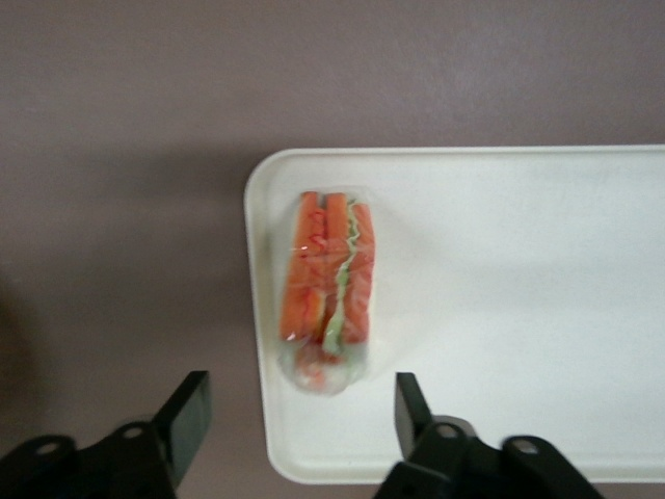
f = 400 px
As the crow flies, the cream tray at [520, 313] to the sandwich at [327, 282] is 164 millimetres.
From the viewpoint of this photo, the point at [243, 151] is 257 millimetres away.
The sandwich at [327, 282] appears at a camera distance of 204 millimetres.
